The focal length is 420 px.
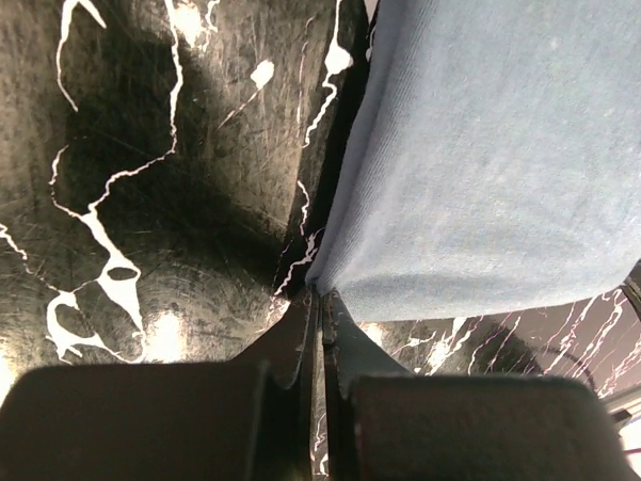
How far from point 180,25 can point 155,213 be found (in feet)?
0.152

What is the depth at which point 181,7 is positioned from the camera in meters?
0.089

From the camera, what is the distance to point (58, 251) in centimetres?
10.5

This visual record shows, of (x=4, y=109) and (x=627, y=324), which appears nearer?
(x=4, y=109)

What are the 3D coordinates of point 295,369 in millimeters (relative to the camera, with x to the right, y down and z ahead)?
(-5, 24, 77)

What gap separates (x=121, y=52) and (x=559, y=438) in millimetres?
100

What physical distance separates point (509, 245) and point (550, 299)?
70mm

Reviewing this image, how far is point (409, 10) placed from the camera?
109 mm

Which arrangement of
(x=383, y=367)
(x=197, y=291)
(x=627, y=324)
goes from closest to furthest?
(x=383, y=367) → (x=197, y=291) → (x=627, y=324)

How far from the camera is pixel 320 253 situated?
0.465ft

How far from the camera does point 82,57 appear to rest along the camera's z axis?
86 mm

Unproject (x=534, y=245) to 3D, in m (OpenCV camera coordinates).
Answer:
(0.101, 0.003, 0.192)

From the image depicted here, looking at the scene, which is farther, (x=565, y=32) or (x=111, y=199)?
(x=565, y=32)

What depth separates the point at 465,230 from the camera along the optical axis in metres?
0.165

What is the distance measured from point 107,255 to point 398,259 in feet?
0.324

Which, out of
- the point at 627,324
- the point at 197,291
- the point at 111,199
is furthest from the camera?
the point at 627,324

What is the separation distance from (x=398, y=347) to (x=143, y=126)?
0.149 m

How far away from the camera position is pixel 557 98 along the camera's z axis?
0.149 m

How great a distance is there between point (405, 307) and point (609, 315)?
22.4 cm

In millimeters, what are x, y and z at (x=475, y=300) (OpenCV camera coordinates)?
(73, 28, 195)

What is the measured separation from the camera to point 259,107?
0.354ft

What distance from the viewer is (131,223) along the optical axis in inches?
4.30

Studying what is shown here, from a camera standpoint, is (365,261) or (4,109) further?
(365,261)
